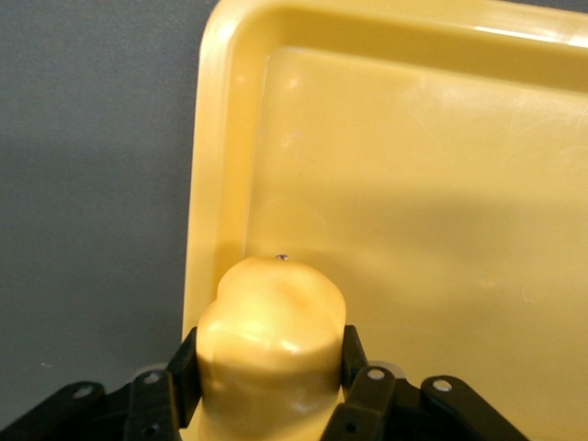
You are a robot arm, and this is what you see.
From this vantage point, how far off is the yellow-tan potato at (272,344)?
roughly 5 inches
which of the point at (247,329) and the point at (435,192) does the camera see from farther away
the point at (435,192)
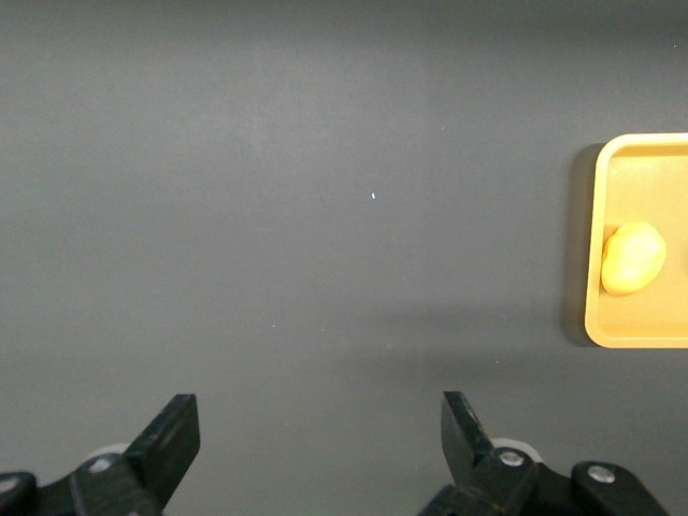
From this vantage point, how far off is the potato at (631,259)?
roughly 19 inches
